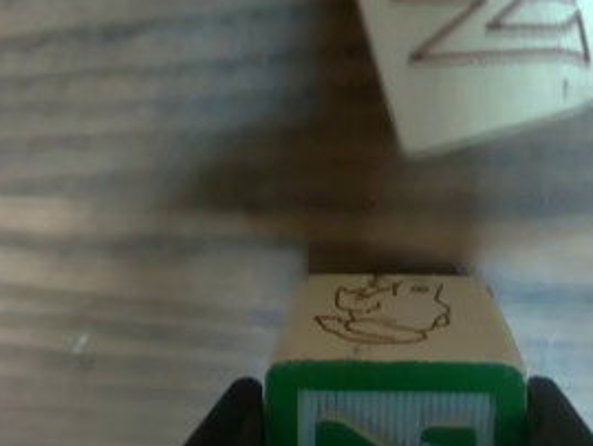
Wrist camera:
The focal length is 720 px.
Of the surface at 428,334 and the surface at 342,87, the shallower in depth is the surface at 428,334.
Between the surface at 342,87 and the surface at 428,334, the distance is 43 millimeters.
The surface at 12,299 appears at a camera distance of 135 millimeters.
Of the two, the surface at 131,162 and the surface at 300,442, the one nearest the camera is the surface at 300,442.
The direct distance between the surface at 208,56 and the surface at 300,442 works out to 62 millimeters.
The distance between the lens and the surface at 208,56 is 115 millimeters.
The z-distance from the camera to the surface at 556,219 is 115 millimeters.
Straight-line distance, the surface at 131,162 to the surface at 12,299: 35 millimeters.
